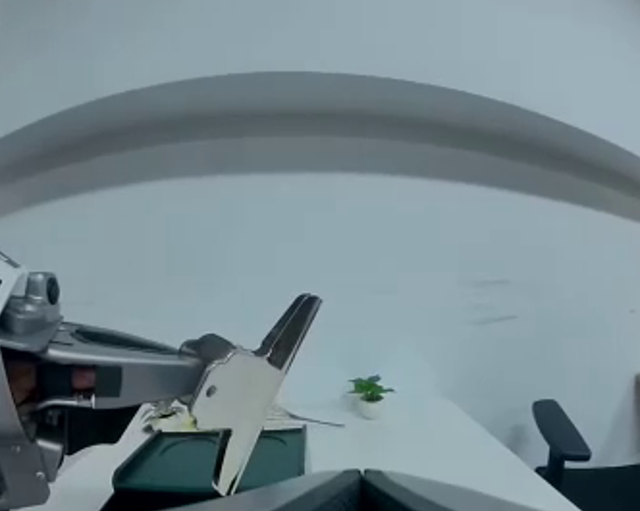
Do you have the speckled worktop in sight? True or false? False.
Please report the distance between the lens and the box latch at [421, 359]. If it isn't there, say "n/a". n/a
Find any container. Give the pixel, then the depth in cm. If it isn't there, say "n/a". [195, 463], 31.0cm
